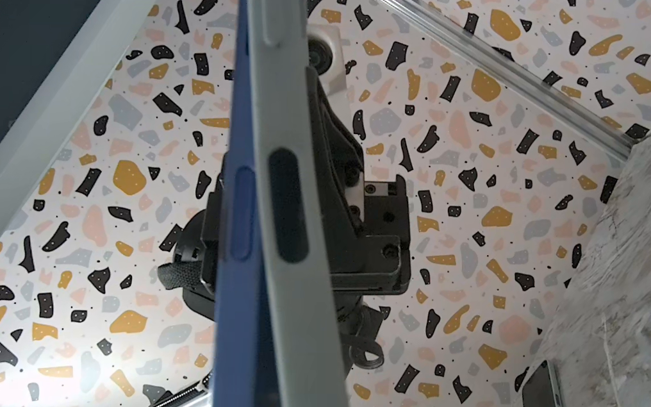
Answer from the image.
* **Euclidean the phone seen at x=236, y=307–the spot at pixel x=204, y=334:** 79.8 cm
* **straight-line distance the spot at pixel x=352, y=375 to the spot at pixel x=243, y=129:** 75.8 cm
* **deeper object, the spot at pixel x=352, y=375 vs the phone seen at x=236, y=307:** the spot at pixel x=352, y=375
* **range to the spot at pixel x=577, y=379:** 51.1 cm
* **the spot at pixel x=35, y=406 depth:** 82.1 cm
* **viewer distance to the spot at pixel x=484, y=390:** 73.9 cm
* **the spot at pixel x=243, y=129 depth from viewpoint:** 9.3 cm
